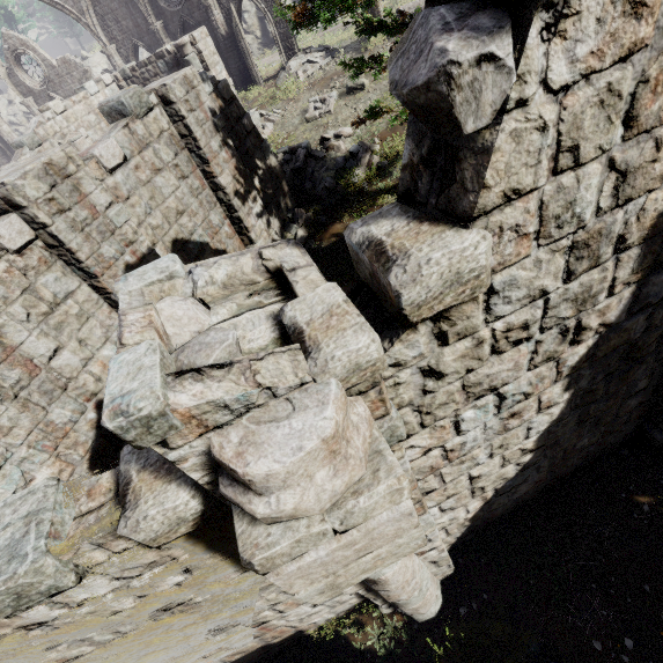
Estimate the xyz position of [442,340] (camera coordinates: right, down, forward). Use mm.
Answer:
(814, 72, 2721)

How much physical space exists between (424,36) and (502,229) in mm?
1108

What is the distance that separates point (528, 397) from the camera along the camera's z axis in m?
3.80

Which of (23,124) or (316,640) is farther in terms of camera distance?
(23,124)

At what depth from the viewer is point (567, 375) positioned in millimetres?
3830

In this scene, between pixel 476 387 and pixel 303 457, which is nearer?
pixel 303 457

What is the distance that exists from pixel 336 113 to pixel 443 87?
56.8 ft

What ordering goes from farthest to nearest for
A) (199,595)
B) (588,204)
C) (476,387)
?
(199,595), (476,387), (588,204)

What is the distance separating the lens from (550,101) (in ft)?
6.26

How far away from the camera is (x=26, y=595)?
257 centimetres

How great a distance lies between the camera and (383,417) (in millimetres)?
2492

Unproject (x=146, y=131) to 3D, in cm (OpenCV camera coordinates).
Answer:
(-377, -406, 762)

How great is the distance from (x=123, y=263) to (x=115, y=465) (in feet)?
11.8

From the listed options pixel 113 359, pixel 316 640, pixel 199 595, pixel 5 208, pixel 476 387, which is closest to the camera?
pixel 113 359

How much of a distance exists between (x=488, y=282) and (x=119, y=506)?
3055mm

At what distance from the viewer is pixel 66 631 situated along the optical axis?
3300 millimetres

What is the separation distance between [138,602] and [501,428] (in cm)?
404

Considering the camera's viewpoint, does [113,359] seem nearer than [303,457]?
No

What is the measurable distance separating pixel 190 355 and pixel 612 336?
3910mm

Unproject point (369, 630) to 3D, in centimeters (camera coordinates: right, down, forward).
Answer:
(63, 492, 596)

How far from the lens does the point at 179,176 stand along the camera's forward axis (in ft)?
27.6

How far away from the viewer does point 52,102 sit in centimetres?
1503

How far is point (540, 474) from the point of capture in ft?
18.0
